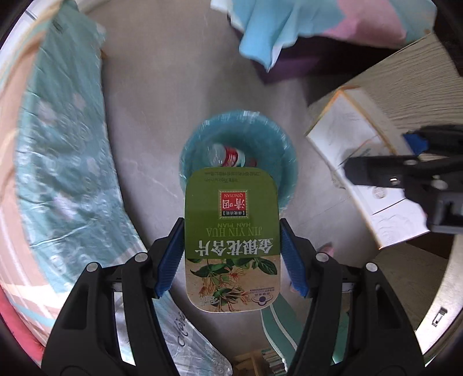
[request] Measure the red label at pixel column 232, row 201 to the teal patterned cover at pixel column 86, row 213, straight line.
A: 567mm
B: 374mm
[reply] B
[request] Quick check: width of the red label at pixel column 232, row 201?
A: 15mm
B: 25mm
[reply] A
